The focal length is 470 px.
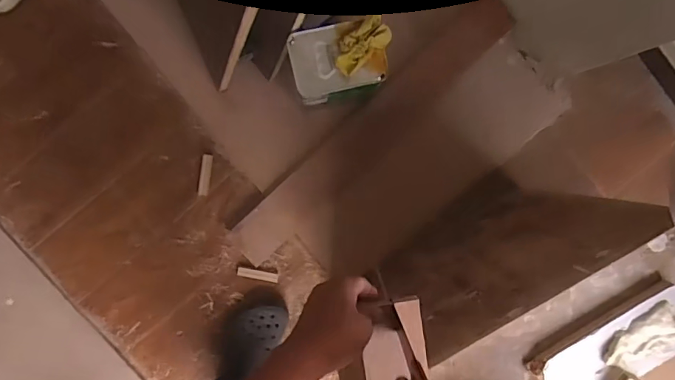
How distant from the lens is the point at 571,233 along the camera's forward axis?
0.693 m

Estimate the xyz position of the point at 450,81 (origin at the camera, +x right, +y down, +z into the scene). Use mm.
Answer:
(243, -233, 1011)

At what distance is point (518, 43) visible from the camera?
1.027 metres

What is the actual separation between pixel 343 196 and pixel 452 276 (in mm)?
311

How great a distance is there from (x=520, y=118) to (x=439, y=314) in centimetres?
52.5

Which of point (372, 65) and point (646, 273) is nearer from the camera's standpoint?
point (646, 273)

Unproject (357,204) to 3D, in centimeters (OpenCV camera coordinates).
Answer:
(4.2, 3.1, 99.9)

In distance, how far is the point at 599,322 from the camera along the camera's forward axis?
22.37 inches

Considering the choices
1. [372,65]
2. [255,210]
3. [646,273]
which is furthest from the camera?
[255,210]

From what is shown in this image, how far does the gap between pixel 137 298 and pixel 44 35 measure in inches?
23.96

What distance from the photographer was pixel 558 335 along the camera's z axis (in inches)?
22.58

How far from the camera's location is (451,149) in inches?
39.85

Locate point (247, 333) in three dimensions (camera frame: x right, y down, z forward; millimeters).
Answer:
(-195, 311, 1018)

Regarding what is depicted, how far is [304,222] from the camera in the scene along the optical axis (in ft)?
3.237

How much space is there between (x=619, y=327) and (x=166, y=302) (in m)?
0.856

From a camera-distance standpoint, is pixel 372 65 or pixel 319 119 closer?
pixel 372 65

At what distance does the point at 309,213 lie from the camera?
38.66 inches

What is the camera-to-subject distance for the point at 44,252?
998 millimetres

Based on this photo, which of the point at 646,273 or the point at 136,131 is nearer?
the point at 646,273

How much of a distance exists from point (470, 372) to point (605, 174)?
2.824ft

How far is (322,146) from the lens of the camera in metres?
0.984

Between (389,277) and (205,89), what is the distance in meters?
0.568

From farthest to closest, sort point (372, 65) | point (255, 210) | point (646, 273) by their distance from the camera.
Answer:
point (255, 210) > point (372, 65) > point (646, 273)
